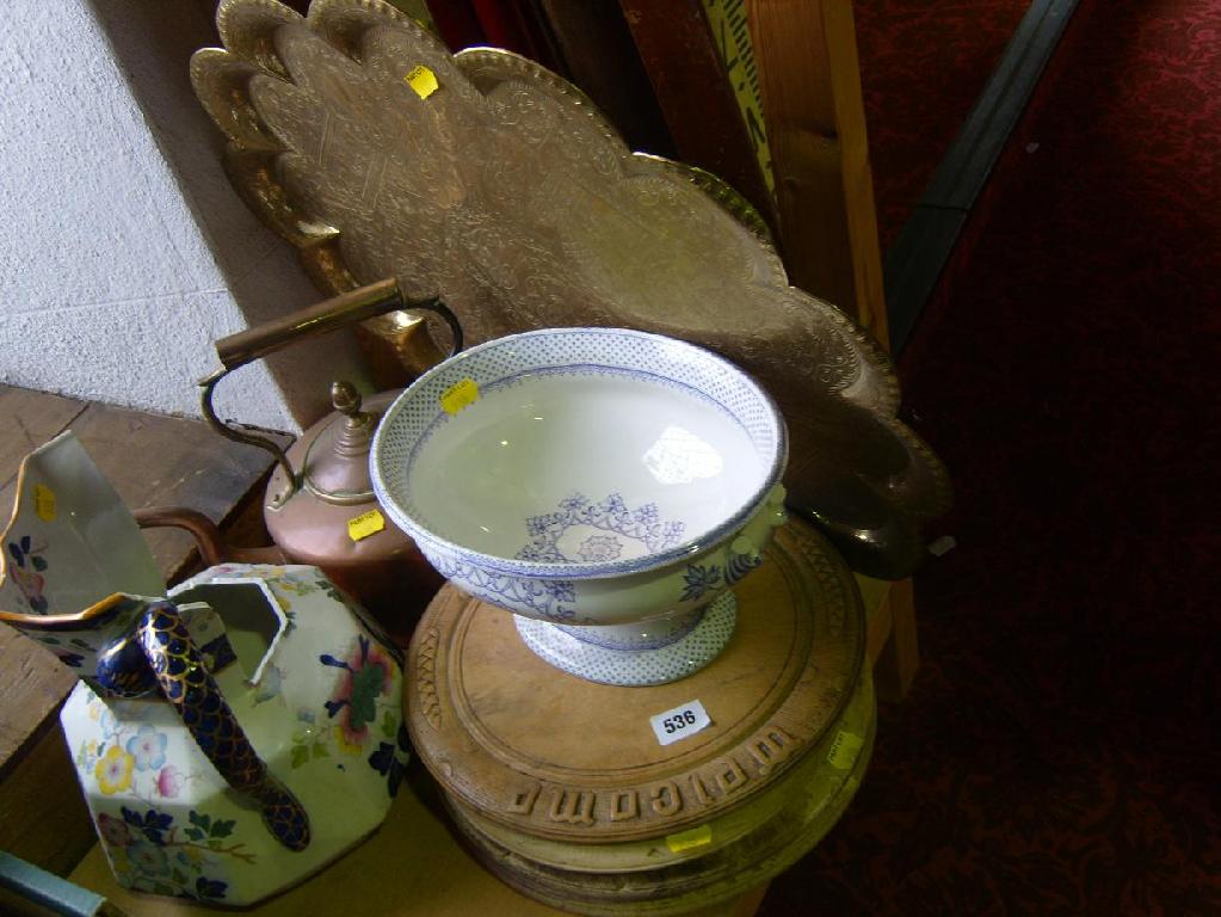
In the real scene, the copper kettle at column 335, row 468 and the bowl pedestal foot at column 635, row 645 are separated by 0.251 m, point to point.
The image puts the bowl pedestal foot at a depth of 1.022 m.
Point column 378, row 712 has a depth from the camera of 1.048 m.
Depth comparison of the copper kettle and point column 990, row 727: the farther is point column 990, row 727.
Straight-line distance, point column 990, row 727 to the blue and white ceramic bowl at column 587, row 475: 0.492 m.
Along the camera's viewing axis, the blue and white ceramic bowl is 1.107 m out.
